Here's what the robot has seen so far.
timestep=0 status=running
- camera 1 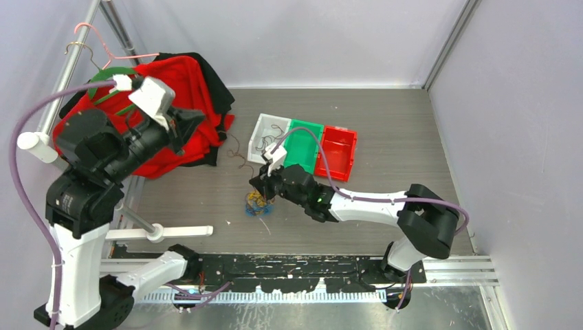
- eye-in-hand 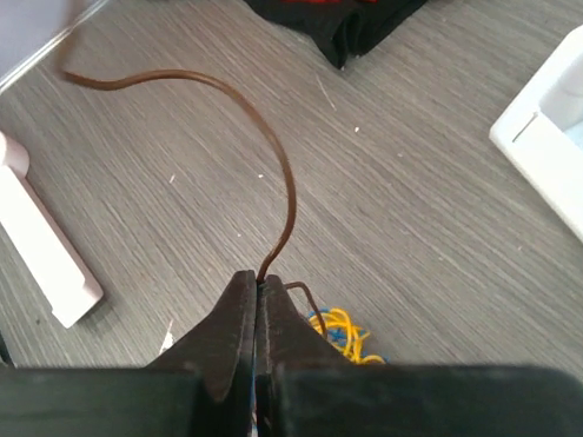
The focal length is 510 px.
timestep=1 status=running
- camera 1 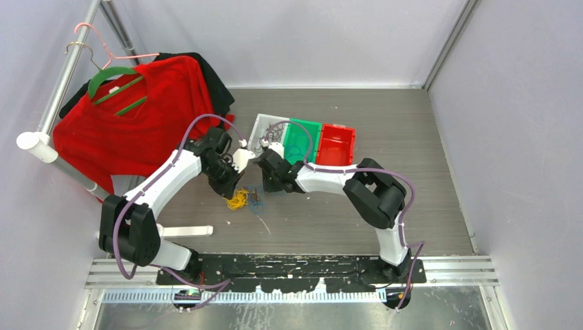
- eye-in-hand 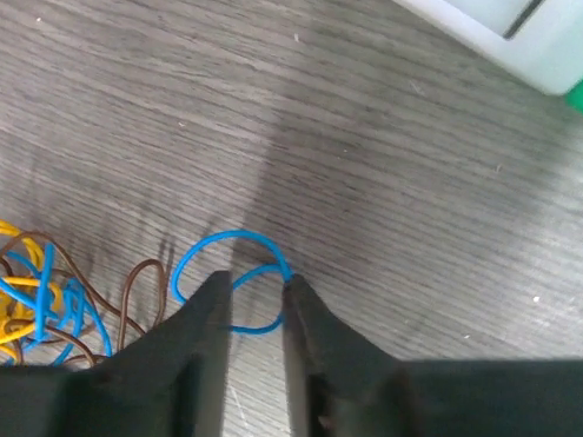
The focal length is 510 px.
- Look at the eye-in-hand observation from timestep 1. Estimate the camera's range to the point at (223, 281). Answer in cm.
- The point at (223, 281) sits about 13.5 cm away.
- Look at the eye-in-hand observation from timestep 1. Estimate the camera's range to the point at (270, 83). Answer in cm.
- 14.5 cm.
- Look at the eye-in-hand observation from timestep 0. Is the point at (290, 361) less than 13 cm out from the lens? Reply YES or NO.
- YES
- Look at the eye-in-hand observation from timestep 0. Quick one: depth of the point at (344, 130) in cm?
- It's 35.5 cm away.
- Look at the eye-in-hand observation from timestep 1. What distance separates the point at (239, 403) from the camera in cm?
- Maybe 17.2 cm.
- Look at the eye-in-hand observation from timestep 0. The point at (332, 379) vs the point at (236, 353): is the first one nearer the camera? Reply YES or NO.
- YES
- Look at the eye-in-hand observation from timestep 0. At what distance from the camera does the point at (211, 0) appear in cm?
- Estimated at 44.8 cm.
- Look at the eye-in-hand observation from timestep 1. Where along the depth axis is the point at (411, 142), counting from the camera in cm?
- It's roughly 13.9 cm from the lens.
